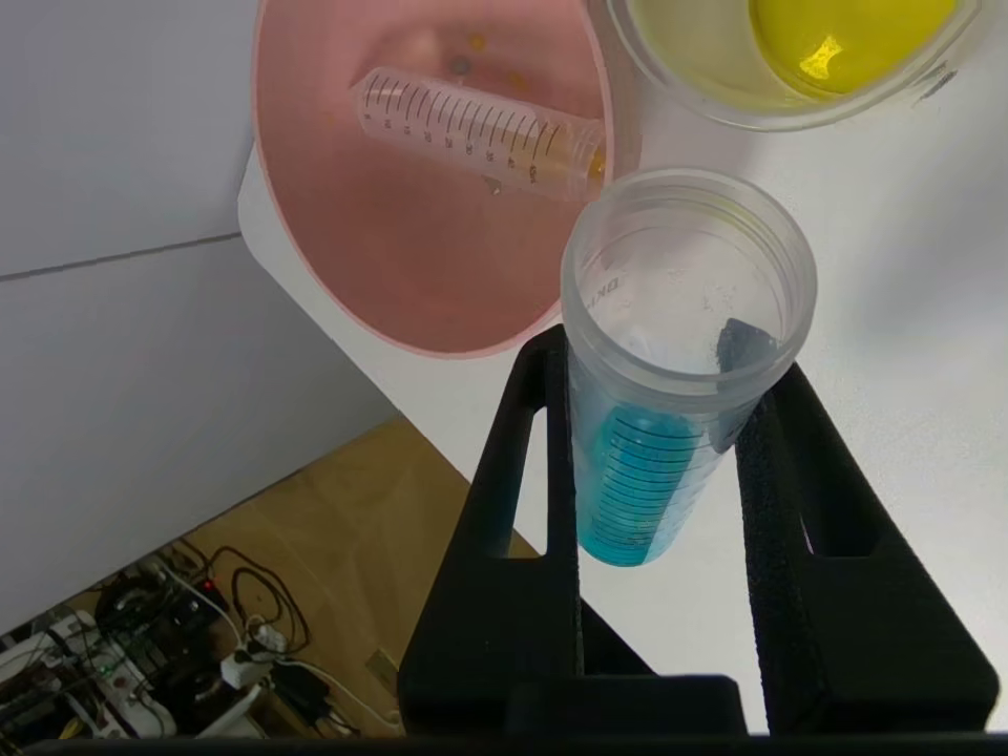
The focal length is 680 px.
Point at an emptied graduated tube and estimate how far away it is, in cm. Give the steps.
Pixel: (528, 145)
Edges: (469, 170), (488, 93)
Apparent size = sqrt((488 - 469)^2 + (170 - 93)^2) = 79 px
Physical size: about 2.7 cm
Depth = focal length * physical size / apparent size = 680 * 2.7 / 79 = 23.2 cm
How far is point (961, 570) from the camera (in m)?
0.26
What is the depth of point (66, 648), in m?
2.12
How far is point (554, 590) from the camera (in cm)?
7.7
